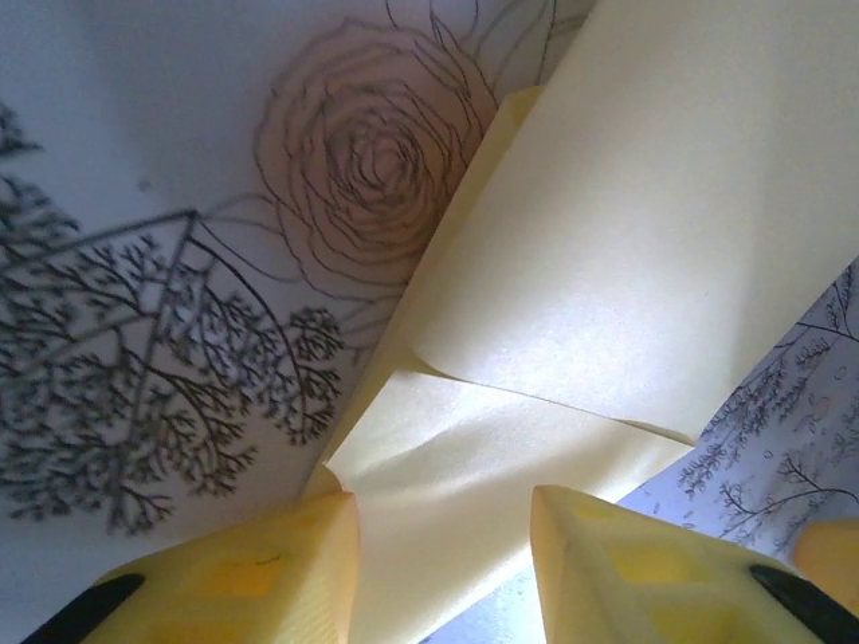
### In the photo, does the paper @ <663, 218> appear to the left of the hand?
no

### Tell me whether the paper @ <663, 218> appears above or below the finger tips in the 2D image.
above

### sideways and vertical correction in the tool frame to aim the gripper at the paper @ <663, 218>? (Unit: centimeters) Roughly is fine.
4 cm right and 5 cm up

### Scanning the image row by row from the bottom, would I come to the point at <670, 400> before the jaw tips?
no

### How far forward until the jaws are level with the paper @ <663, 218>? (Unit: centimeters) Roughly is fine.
3 cm

